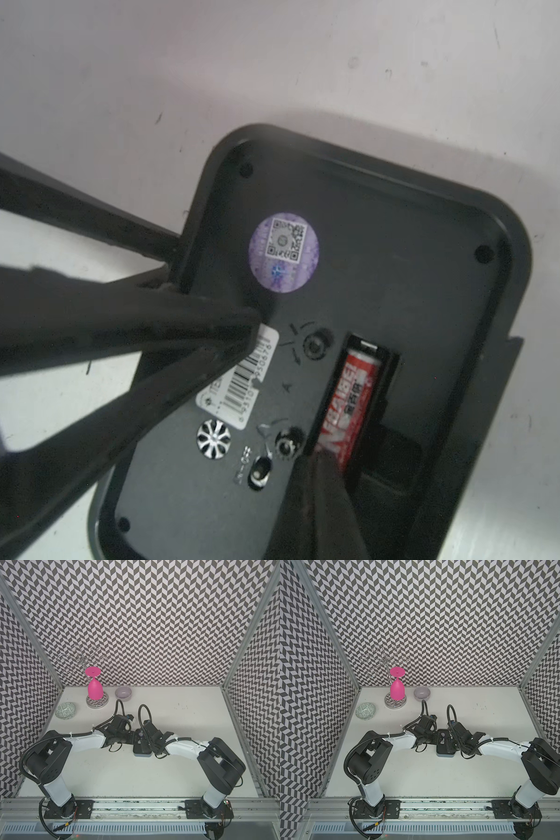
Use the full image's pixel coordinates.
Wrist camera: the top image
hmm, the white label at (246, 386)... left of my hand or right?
left
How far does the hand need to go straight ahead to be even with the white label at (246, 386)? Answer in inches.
0.9
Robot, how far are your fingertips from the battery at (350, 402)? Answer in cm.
2.7
